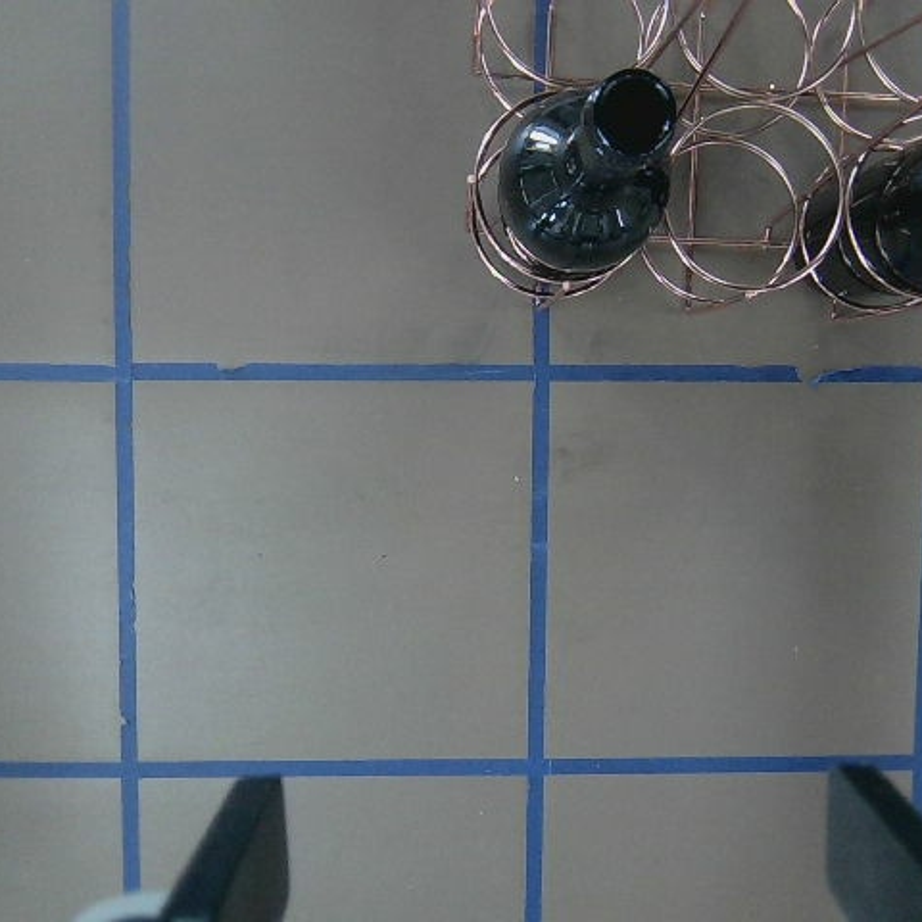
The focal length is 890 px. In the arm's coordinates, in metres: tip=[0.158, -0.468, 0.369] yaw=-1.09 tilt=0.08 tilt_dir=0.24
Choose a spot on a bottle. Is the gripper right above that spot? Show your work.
Bottle: pixel (598, 193)
Spot straight below the gripper: (495, 551)
Offset right in the image ≈ 0.036 m
Offset up in the image ≈ 0.157 m
Image right, in the arm's axes = (cos(yaw), sin(yaw)) = (cos(-1.09), sin(-1.09)) = (0.462, -0.887)
Image up, in the arm's axes = (-sin(yaw), cos(yaw)) = (0.887, 0.462)
Move = offset right × image right + offset up × image up = 0.036 × (0.462, -0.887) + 0.157 × (0.887, 0.462) = (0.156, 0.041) m
Goal = tip + move = (0.158, -0.468) + (0.156, 0.041) = (0.314, -0.427) m
Length of the move = √(0.156² + 0.041²) = 0.161 m
Lined up (within 0.02 m)? 0.161 ≥ 0.02, so no
